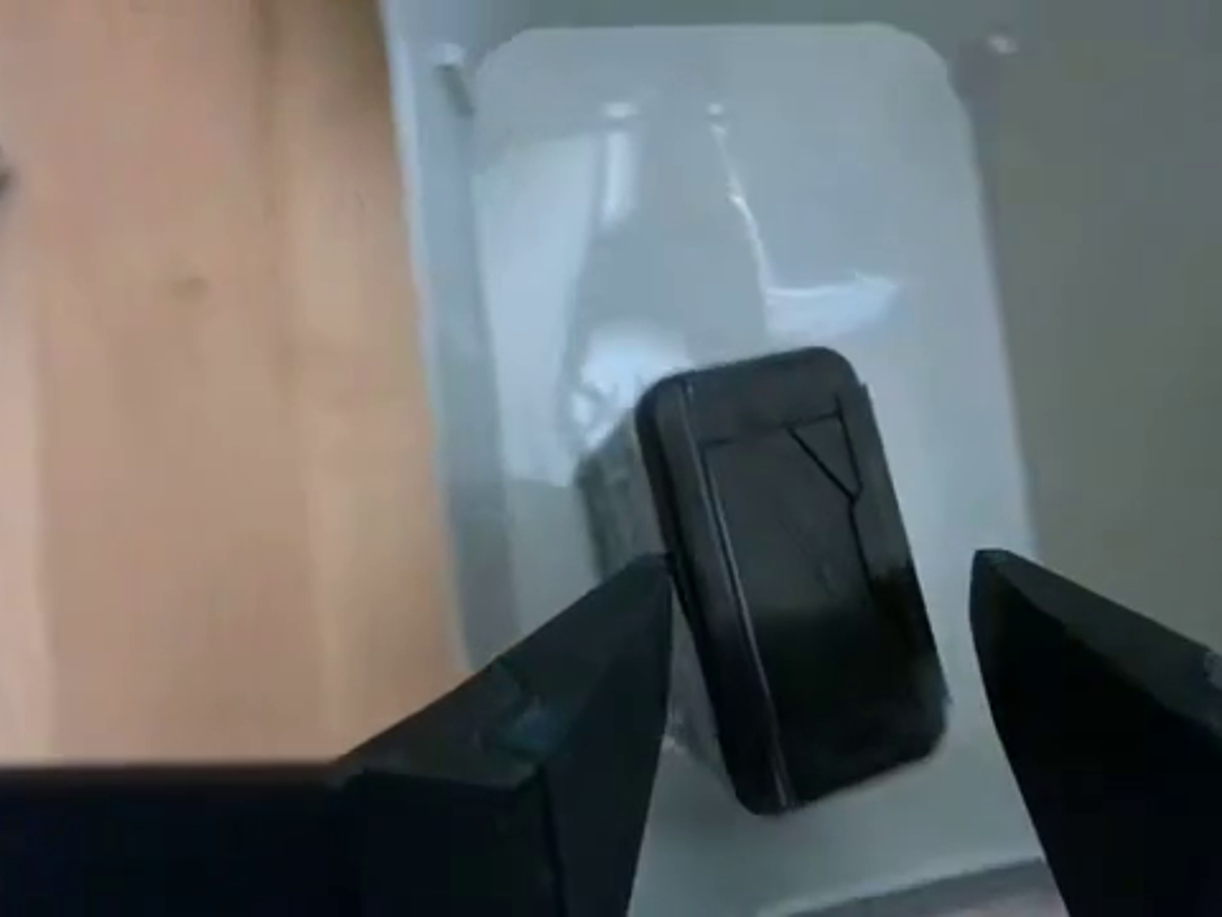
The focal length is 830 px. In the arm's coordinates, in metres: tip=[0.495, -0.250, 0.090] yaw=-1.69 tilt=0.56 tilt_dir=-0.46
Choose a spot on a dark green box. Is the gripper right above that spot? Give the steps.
Dark green box: at (787, 574)
Going straight down, the gripper lands at: (816, 597)
Gap right in the image ≈ -0.004 m
Gap up in the image ≈ 0.003 m
Image right, in the arm's axes = (cos(yaw), sin(yaw)) = (cos(-1.69), sin(-1.69)) = (-0.119, -0.993)
Image up, in the arm's axes = (-sin(yaw), cos(yaw)) = (0.993, -0.119)
Move = gap right * image right + gap up * image up = -0.004 * (-0.119, -0.993) + 0.003 * (0.993, -0.119) = (0.003, 0.004) m
Goal = tip + move = (0.495, -0.250) + (0.003, 0.004) = (0.498, -0.246) m
Length of the move = sqrt(0.003^2 + 0.004^2) = 0.005 m
Lined up (within 0.02 m)? 0.005 < 0.02, so yes
